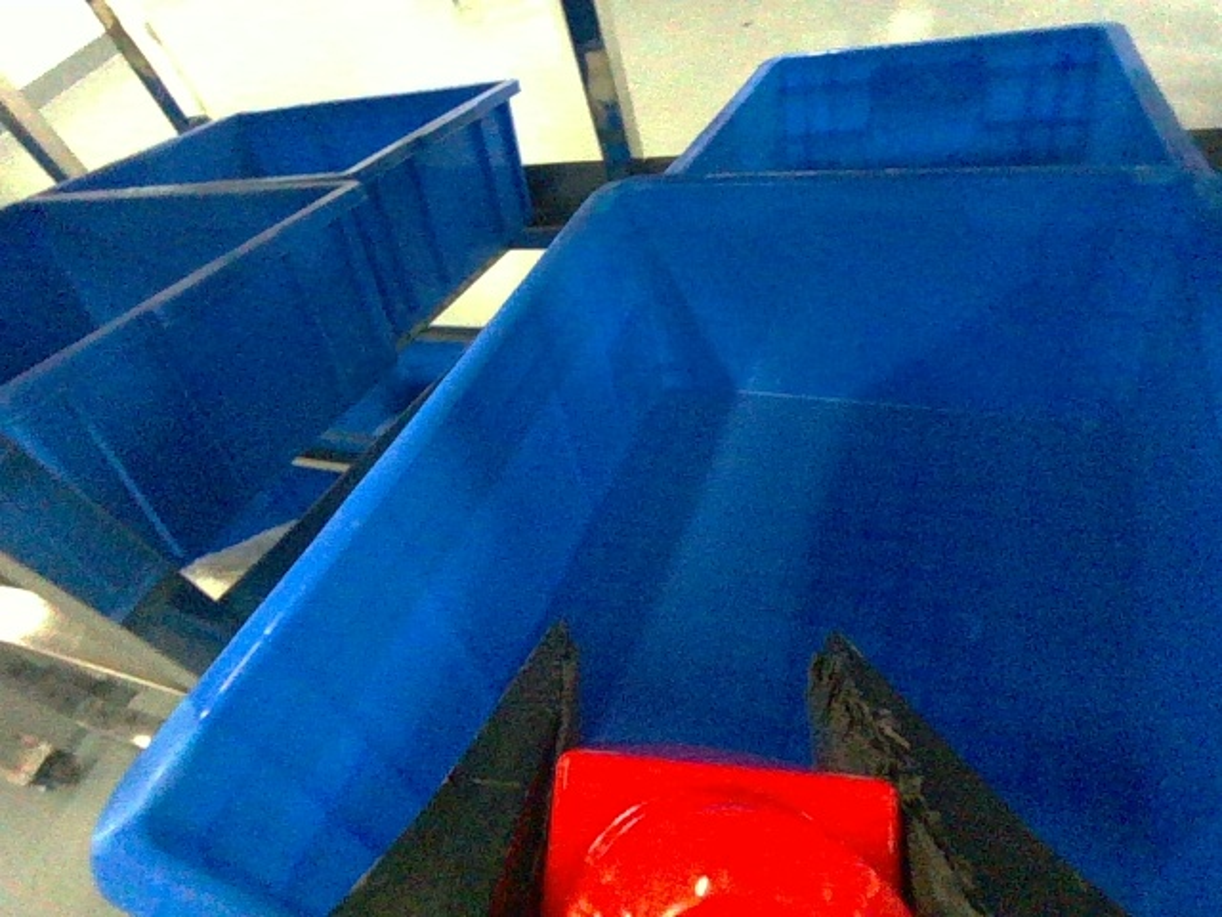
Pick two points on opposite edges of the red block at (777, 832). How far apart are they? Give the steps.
Physical span ≈ 3.1 cm
Edge pixels: (550, 832), (900, 832)
Span in pixels = 900 − 550 = 350 px
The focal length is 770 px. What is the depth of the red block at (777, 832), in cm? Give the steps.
Distance = focal length × physical span ÷ span in pixels = 770 × 3.1 ÷ 350 = 6.8 cm
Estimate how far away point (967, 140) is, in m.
0.77
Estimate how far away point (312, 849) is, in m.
0.28
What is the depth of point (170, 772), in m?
0.22
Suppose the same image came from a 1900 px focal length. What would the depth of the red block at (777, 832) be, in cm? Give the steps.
Distance = focal length × physical span ÷ span in pixels = 1900 × 3.1 ÷ 350 = 16.8 cm
